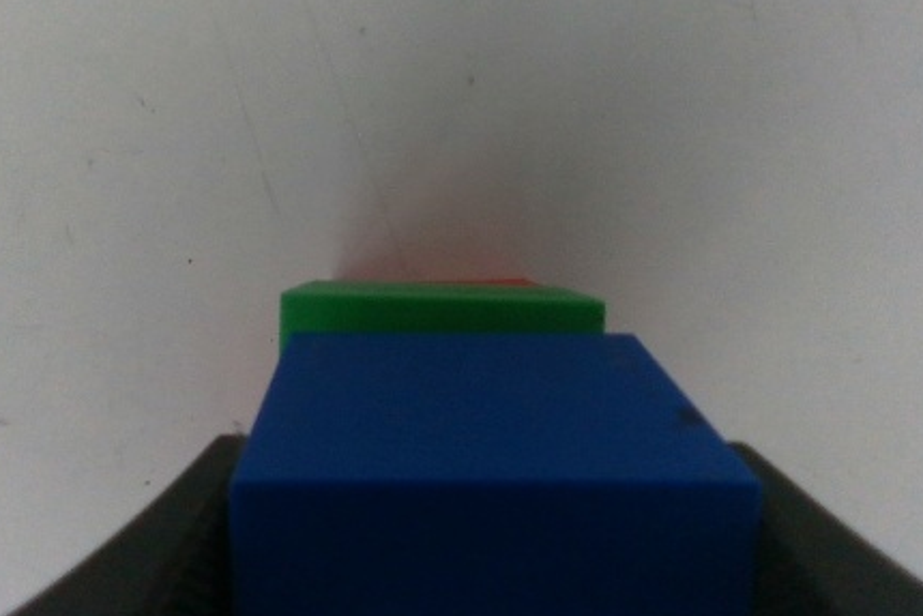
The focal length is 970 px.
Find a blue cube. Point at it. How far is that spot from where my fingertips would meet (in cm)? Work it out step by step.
Where the fingertips would meet: pixel (473, 518), depth ≈ 11.9 cm
Blue cube: pixel (496, 496), depth ≈ 11.1 cm
Ahead = object depth - fingertip depth = 11.1 - 11.9 = -0.8 cm
Right of the fingertips ≈ 0.2 cm
Down from the fingertips ≈ -0.4 cm
Straight-line distance = √(ahead² + right² + down²) = √((-0.8)² + 0.2² + (-0.4)²) = 0.9 cm
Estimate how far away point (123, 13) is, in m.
0.248
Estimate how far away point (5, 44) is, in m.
0.246
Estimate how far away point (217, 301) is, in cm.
25.1
